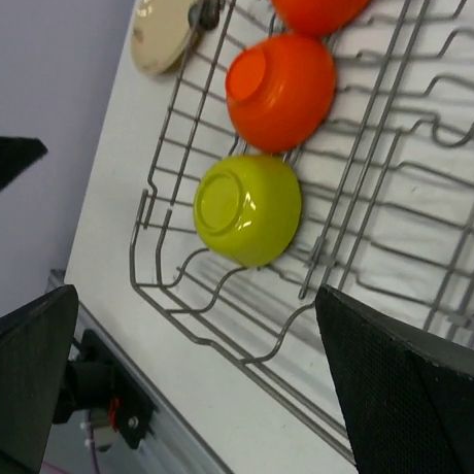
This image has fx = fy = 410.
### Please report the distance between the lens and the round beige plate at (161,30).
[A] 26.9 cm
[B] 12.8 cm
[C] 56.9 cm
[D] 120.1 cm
C

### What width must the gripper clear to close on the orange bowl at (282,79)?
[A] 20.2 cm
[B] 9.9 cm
B

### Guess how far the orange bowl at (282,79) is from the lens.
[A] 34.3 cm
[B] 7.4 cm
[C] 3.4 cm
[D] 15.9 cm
A

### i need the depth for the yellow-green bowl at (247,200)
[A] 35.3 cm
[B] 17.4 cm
A

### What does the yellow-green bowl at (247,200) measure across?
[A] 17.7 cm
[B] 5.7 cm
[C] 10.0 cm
C

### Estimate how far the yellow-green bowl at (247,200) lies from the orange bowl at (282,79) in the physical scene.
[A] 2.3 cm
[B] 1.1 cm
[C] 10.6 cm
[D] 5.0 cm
C

